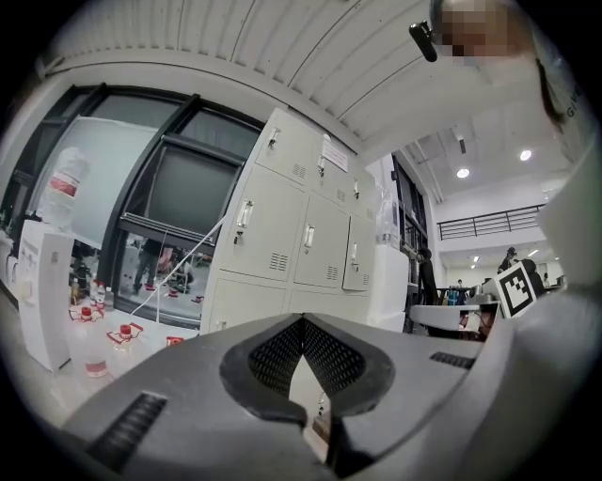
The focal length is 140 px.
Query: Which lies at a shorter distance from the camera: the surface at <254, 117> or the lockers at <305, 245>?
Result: the lockers at <305, 245>
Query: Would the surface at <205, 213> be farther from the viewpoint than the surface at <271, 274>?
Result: yes
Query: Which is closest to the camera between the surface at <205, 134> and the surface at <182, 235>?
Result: the surface at <182, 235>
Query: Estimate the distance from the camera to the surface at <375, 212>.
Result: roughly 989 millimetres
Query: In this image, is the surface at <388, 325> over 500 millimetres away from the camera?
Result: yes
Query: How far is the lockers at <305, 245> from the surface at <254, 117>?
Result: roughly 1735 millimetres
